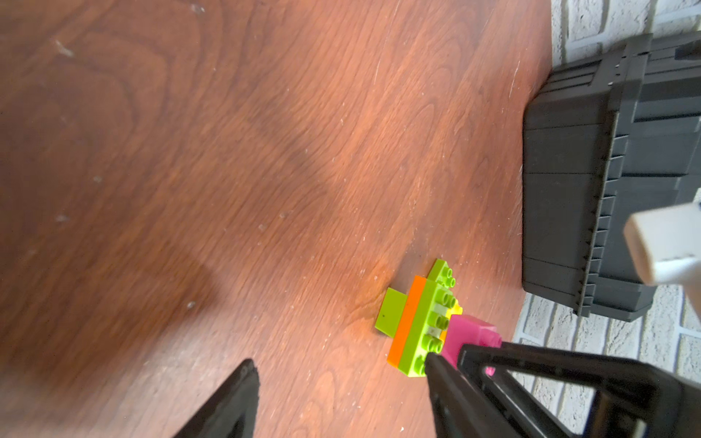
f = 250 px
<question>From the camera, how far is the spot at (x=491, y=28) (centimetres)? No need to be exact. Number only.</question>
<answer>25</answer>
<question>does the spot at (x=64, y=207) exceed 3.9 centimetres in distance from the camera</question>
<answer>yes</answer>
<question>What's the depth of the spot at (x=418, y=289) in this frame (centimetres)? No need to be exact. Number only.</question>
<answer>19</answer>
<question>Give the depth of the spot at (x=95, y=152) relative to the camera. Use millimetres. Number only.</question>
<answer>80</answer>
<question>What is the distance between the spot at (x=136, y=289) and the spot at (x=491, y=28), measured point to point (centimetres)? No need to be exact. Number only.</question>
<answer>35</answer>
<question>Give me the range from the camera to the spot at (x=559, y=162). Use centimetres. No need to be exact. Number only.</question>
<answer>36</answer>
